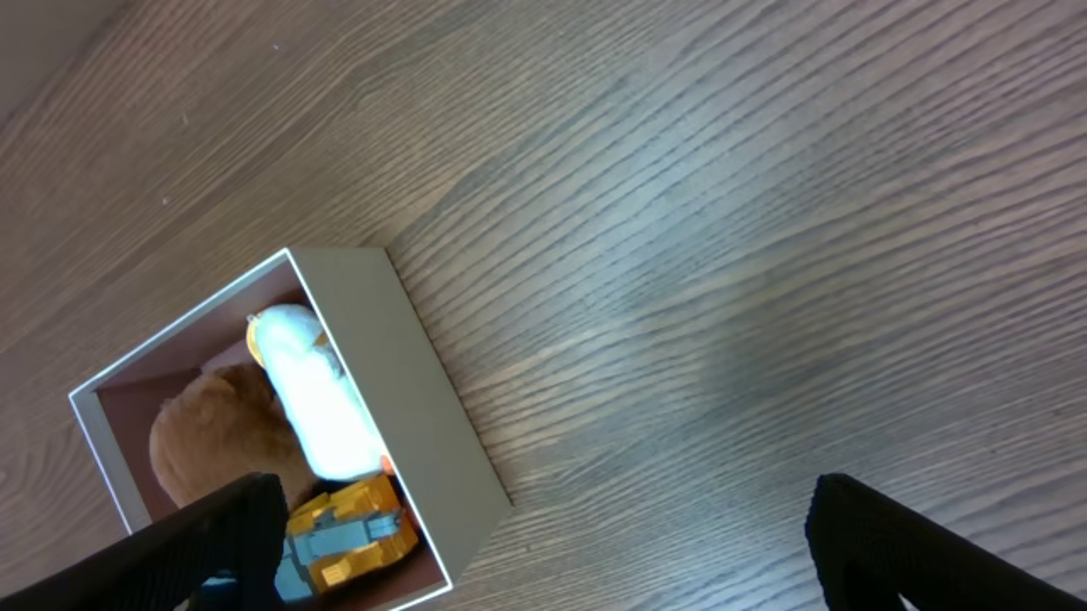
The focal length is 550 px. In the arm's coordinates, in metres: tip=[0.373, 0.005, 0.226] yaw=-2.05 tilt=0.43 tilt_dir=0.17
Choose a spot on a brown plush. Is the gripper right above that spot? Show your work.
Brown plush: pixel (225, 438)
Going straight down, the gripper lands at: (647, 328)
Offset right in the picture ≈ -0.246 m
Offset up in the picture ≈ -0.070 m
Picture right, in the arm's axes = (cos(yaw), sin(yaw)) = (cos(-2.05), sin(-2.05)) = (-0.461, -0.887)
Picture up, in the arm's axes = (-sin(yaw), cos(yaw)) = (0.887, -0.461)
Move = offset right * picture right + offset up * picture up = -0.246 * (-0.461, -0.887) + (-0.070) * (0.887, -0.461) = (0.051, 0.250) m
Target = tip + move = (0.373, 0.005) + (0.051, 0.250) = (0.424, 0.255) m
Distance to move = sqrt(0.051^2 + 0.250^2) = 0.255 m
Lined up (within 0.02 m)? 0.255 >= 0.02, so no
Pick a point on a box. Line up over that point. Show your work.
Box: pixel (333, 279)
Going straight down, the gripper lands at: (647, 328)
Offset right in the picture ≈ -0.165 m
Offset up in the picture ≈ 0.028 m
Picture right, in the arm's axes = (cos(yaw), sin(yaw)) = (cos(-2.05), sin(-2.05)) = (-0.461, -0.887)
Picture up, in the arm's axes = (-sin(yaw), cos(yaw)) = (0.887, -0.461)
Move = offset right * picture right + offset up * picture up = -0.165 * (-0.461, -0.887) + 0.028 * (0.887, -0.461) = (0.101, 0.133) m
Target = tip + move = (0.373, 0.005) + (0.101, 0.133) = (0.474, 0.138) m
Distance to move = sqrt(0.101^2 + 0.133^2) = 0.167 m
Lined up before the move (within 0.02 m)? 0.167 >= 0.02, so no
